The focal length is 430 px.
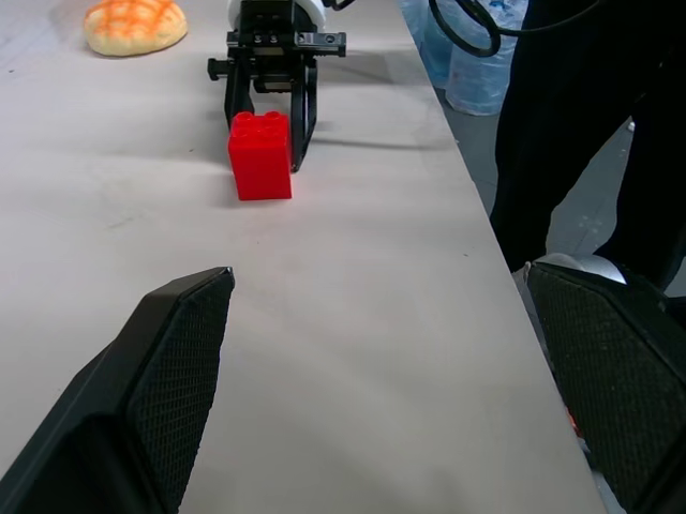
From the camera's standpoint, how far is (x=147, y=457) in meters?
0.060

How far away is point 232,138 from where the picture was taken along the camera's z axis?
21.2cm

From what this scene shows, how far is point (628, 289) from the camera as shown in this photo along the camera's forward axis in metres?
0.074

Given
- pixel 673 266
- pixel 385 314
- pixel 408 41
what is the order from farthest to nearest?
pixel 673 266 → pixel 408 41 → pixel 385 314

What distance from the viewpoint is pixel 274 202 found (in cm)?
23.0

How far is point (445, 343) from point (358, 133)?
16.5 centimetres

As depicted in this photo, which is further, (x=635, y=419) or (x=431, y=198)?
(x=431, y=198)

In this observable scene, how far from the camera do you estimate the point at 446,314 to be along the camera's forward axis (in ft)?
0.583

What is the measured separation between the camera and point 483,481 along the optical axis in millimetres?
131

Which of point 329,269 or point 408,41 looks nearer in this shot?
point 329,269

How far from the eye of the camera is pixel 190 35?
41.7 centimetres

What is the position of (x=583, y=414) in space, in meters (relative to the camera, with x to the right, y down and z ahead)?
(0.045, 0.029, 0.079)

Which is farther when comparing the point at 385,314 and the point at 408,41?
the point at 408,41

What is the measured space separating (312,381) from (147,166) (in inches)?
7.05

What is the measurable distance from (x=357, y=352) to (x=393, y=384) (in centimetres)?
1.9

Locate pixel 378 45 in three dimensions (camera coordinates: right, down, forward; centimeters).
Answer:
(3.4, -20.1, 39.2)

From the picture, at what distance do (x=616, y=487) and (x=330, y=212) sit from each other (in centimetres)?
17.6

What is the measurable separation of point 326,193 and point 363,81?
148 mm

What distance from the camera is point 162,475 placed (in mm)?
64

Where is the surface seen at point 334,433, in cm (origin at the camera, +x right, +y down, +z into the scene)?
(-0.3, 5.8, 14.0)

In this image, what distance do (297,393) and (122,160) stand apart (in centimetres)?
19.7

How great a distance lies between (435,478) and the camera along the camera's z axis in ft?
0.433

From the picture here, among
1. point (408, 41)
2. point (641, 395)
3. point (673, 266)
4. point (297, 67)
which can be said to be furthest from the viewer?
point (673, 266)
